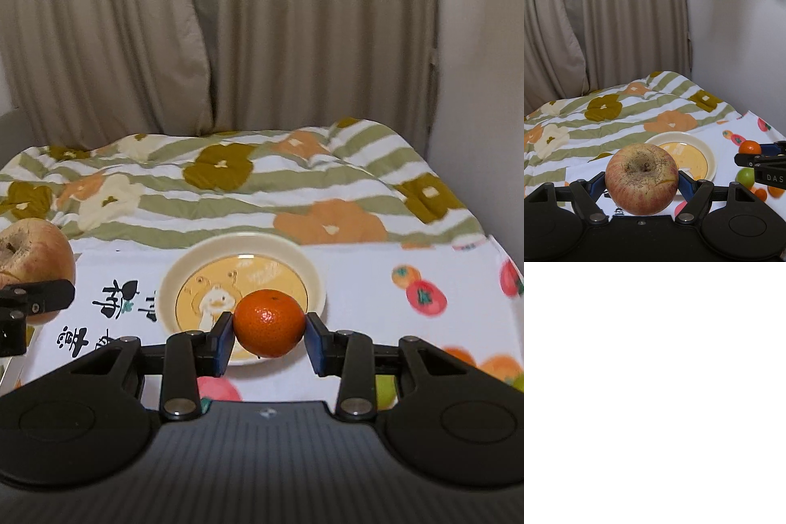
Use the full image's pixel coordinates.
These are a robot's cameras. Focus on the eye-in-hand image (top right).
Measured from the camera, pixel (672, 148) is 0.416 m away.
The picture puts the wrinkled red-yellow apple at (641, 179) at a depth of 0.110 m.
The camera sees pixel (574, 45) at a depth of 0.829 m.
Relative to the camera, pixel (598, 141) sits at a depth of 0.735 m.
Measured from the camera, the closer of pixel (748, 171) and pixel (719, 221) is pixel (719, 221).
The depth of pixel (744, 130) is 0.479 m.
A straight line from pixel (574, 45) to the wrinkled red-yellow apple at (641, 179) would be 1.113 m long.
